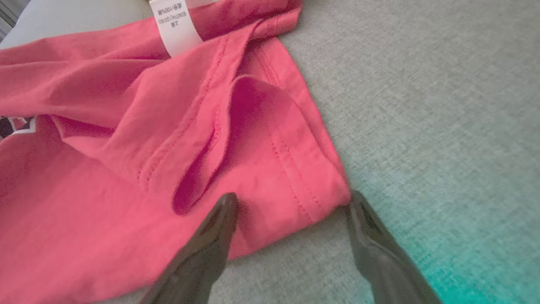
The image puts point column 212, row 238 at a depth of 0.083 m.
Comparing how far point column 315, row 230 and point column 110, row 63 are from the camera, the nearer is point column 315, row 230.
The real-world distance between point column 446, row 171 and point column 315, row 230 is approximately 0.051 m.
Looking through the camera, point column 392, row 210 is about 0.088 m away.
